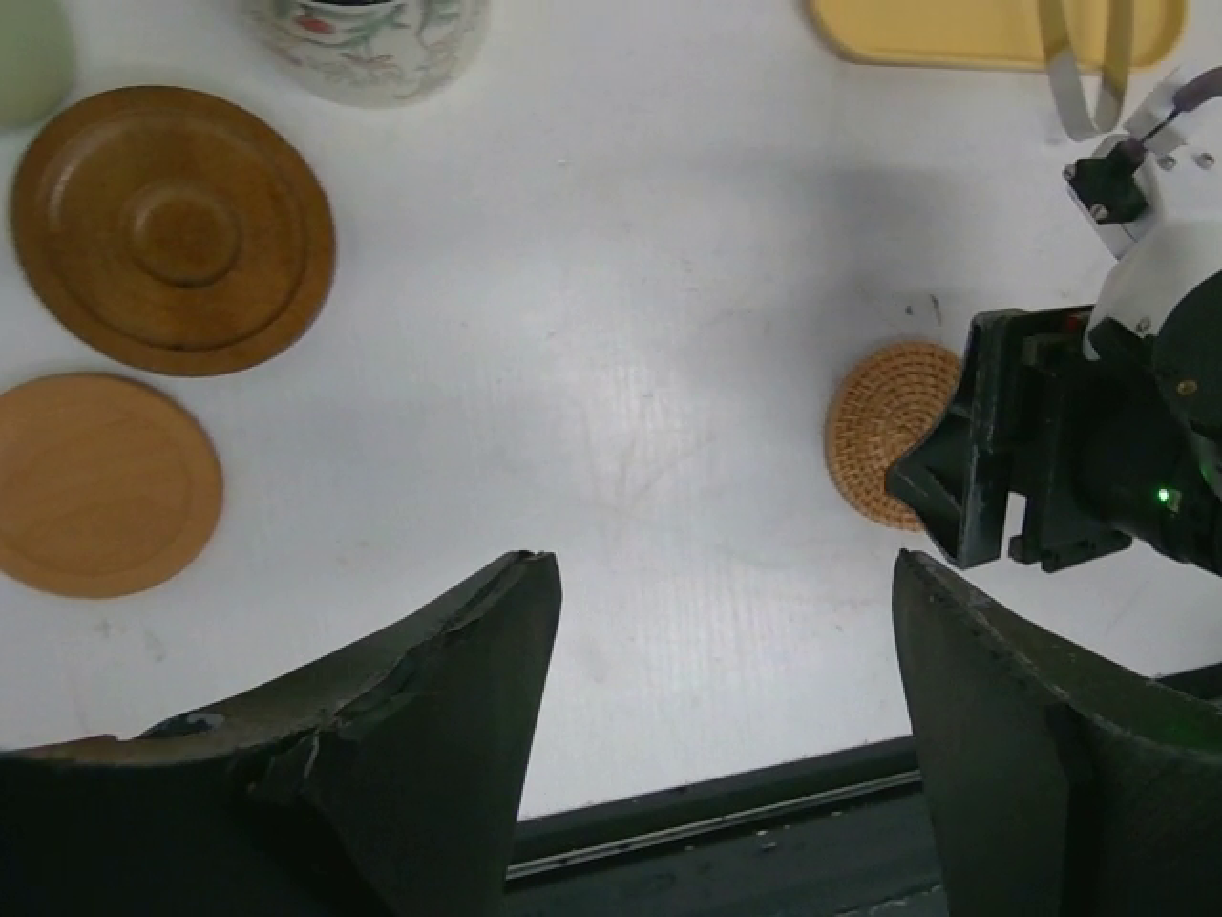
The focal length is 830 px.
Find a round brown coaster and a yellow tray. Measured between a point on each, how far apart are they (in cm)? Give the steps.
Round brown coaster: at (894, 392), depth ≈ 42.6 cm
Yellow tray: at (923, 37), depth ≈ 40.9 cm
Difference in the image plane ≈ 17.6 cm
Depth difference = 42.6 − 40.9 = 1.7 cm
Straight-line distance = √(difference in the image plane² + depth difference²) = √(17.6² + 1.7²) = 17.7 cm
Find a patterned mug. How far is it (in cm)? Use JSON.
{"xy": [371, 52], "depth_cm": 28.0}
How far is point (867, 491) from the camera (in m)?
0.430
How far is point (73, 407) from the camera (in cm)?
32.1
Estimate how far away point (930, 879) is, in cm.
48.1
